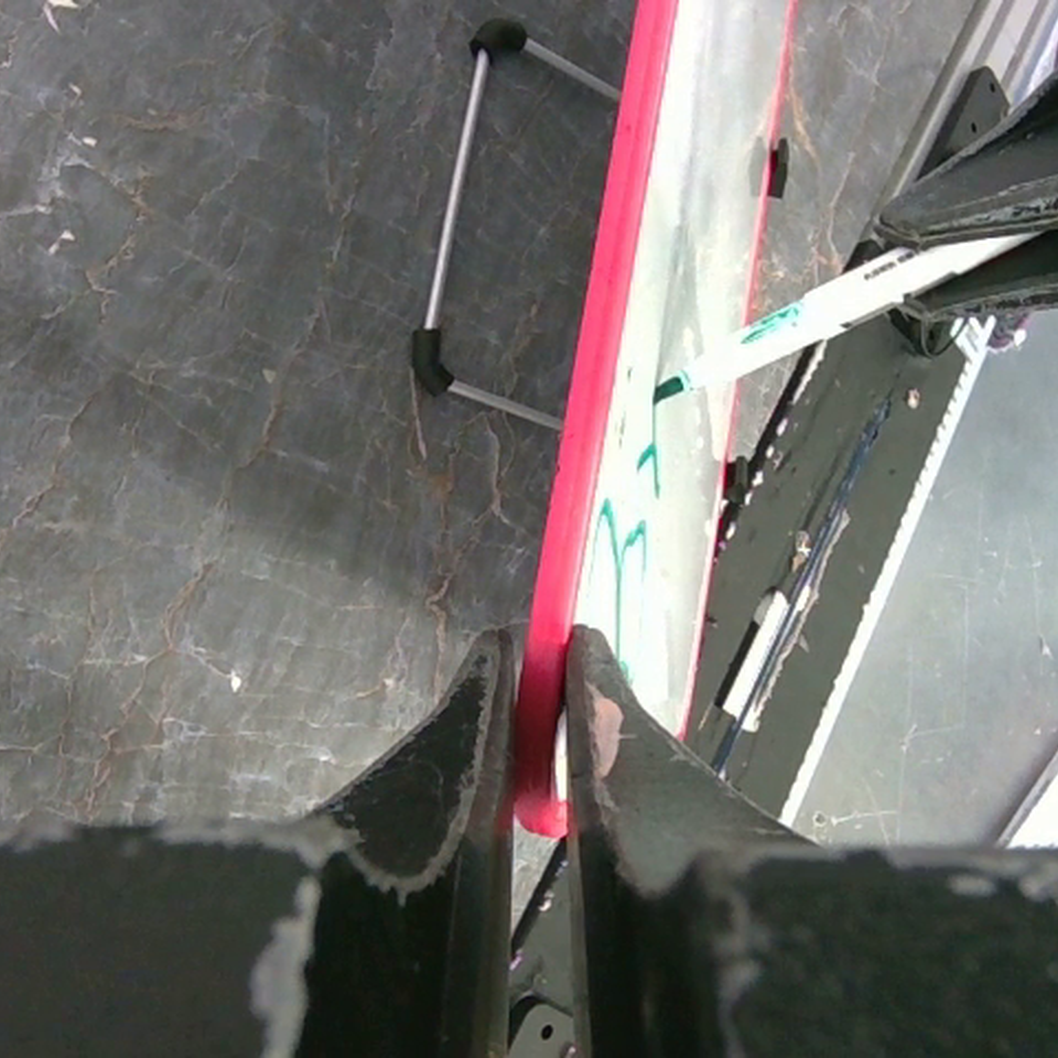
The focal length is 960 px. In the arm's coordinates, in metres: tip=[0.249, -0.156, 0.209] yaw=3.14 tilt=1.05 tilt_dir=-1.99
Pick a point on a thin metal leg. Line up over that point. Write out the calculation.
Thin metal leg: at (541, 54)
Where the gripper would land: (195, 606)
Error right in the image ≈ 0.139 m
Error up in the image ≈ 0.228 m
Image right, in the arm's axes = (cos(yaw), sin(yaw)) = (cos(3.14), sin(3.14)) = (-1.000, 0.002)
Image up, in the arm's axes = (-sin(yaw), cos(yaw)) = (-0.002, -1.000)
Move = error right × image right + error up × image up = 0.139 × (-1.000, 0.002) + 0.228 × (-0.002, -1.000) = (-0.139, -0.228) m
Target = tip + move = (0.249, -0.156) + (-0.139, -0.228) = (0.110, -0.384) m
Length of the move = √((-0.139)² + (-0.228)²) = 0.267 m
Lined up before moving (within 0.02 m)? 0.267 ≥ 0.02, so no
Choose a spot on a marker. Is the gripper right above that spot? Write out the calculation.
Marker: at (884, 281)
Where the gripper would land: (195, 606)
Error right in the image ≈ 0.071 m
Error up in the image ≈ 0.067 m
Image right, in the arm's axes = (cos(yaw), sin(yaw)) = (cos(3.14), sin(3.14)) = (-1.000, 0.002)
Image up, in the arm's axes = (-sin(yaw), cos(yaw)) = (-0.002, -1.000)
Move = error right × image right + error up × image up = 0.071 × (-1.000, 0.002) + 0.067 × (-0.002, -1.000) = (-0.071, -0.067) m
Target = tip + move = (0.249, -0.156) + (-0.071, -0.067) = (0.178, -0.223) m
Length of the move = √((-0.071)² + (-0.067)²) = 0.098 m
Lined up (within 0.02 m)? 0.098 ≥ 0.02, so no
